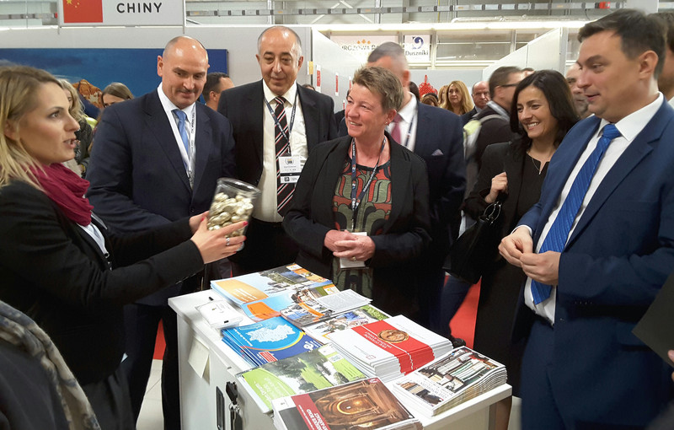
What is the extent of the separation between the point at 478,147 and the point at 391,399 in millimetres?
2465

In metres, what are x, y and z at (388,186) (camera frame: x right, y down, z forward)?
(0.24, -0.13, 2.18)

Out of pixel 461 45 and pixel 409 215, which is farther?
pixel 461 45

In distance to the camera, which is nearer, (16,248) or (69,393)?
(69,393)

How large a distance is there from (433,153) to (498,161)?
15.5 inches

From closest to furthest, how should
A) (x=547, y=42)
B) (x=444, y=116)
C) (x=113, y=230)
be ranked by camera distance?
1. (x=113, y=230)
2. (x=444, y=116)
3. (x=547, y=42)

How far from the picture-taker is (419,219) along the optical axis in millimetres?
2236

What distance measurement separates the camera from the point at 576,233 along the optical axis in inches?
55.8

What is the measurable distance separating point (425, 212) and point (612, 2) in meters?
12.5

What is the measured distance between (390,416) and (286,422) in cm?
26

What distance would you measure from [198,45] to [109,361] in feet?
5.24

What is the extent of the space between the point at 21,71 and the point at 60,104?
0.41 feet

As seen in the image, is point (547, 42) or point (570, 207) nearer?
point (570, 207)

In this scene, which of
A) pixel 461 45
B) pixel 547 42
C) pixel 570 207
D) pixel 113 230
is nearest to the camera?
pixel 570 207

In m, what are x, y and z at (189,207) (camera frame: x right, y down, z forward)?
(-0.72, -0.03, 2.29)

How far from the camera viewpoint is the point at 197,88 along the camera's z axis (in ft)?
7.84

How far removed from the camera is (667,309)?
3.64ft

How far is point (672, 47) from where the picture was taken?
2100 millimetres

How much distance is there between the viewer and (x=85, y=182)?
1453mm

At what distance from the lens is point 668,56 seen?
6.98 feet

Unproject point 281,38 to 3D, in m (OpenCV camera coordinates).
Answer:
(-0.32, -1.04, 2.77)

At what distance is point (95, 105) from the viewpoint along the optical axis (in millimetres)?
6566

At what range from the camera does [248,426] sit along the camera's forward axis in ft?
4.70
